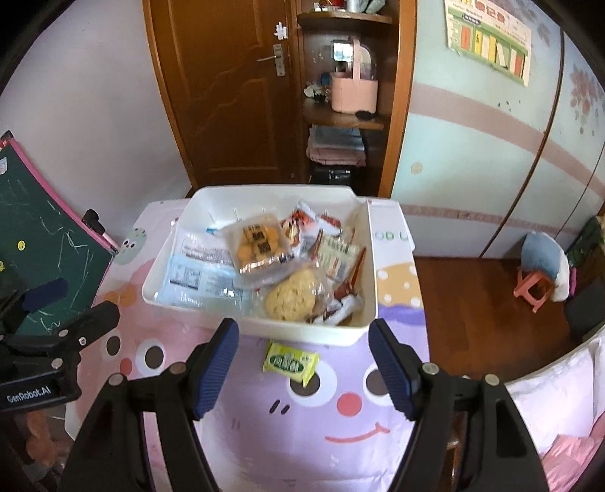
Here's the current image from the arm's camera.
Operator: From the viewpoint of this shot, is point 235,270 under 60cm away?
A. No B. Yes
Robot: B
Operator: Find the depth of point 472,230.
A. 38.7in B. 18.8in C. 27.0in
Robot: A
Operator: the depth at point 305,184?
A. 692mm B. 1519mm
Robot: B
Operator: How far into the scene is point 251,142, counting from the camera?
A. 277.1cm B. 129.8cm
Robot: B
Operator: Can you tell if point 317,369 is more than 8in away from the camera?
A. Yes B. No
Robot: A
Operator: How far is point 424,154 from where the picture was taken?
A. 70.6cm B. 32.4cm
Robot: A
